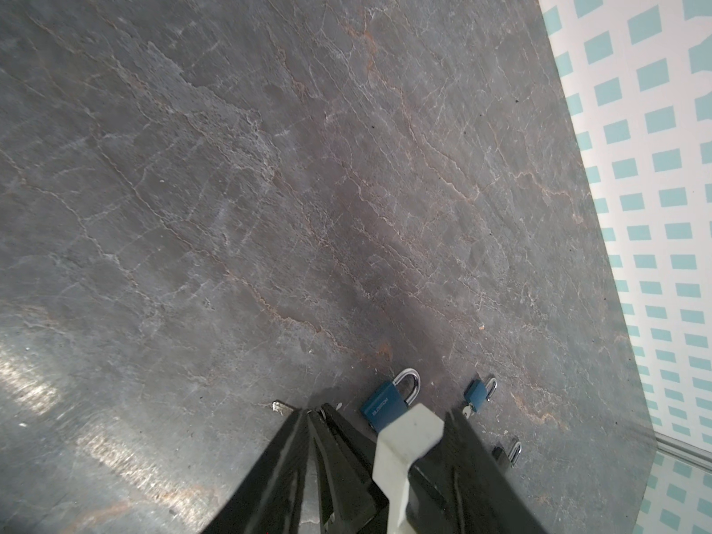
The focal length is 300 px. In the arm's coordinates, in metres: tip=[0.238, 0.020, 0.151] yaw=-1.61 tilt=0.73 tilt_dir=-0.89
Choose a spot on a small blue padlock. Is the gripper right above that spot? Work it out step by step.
Small blue padlock: pixel (387, 405)
Going straight down, the gripper lands at: (258, 331)
Offset right in the picture ≈ 0.105 m
Offset up in the picture ≈ -0.071 m
Picture right, in the arm's axes = (cos(yaw), sin(yaw)) = (cos(-1.61), sin(-1.61)) = (-0.039, -0.999)
Picture up, in the arm's axes = (-sin(yaw), cos(yaw)) = (0.999, -0.039)
Move = offset right × picture right + offset up × picture up = 0.105 × (-0.039, -0.999) + (-0.071) × (0.999, -0.039) = (-0.075, -0.102) m
New position = tip + move = (0.238, 0.020) + (-0.075, -0.102) = (0.163, -0.082) m
Distance to move = √((-0.075)² + (-0.102)²) = 0.127 m
Lined up (within 0.02 m)? 0.127 ≥ 0.02, so no
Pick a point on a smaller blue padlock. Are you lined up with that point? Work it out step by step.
Smaller blue padlock: pixel (479, 392)
Going straight down, the gripper lands at: (258, 331)
Offset right in the picture ≈ 0.236 m
Offset up in the picture ≈ -0.095 m
Picture right, in the arm's axes = (cos(yaw), sin(yaw)) = (cos(-1.61), sin(-1.61)) = (-0.039, -0.999)
Picture up, in the arm's axes = (-sin(yaw), cos(yaw)) = (0.999, -0.039)
Move = offset right × picture right + offset up × picture up = 0.236 × (-0.039, -0.999) + (-0.095) × (0.999, -0.039) = (-0.104, -0.232) m
New position = tip + move = (0.238, 0.020) + (-0.104, -0.232) = (0.134, -0.212) m
Distance to move = √((-0.104)² + (-0.232)²) = 0.254 m
Lined up (within 0.02 m)? 0.254 ≥ 0.02, so no
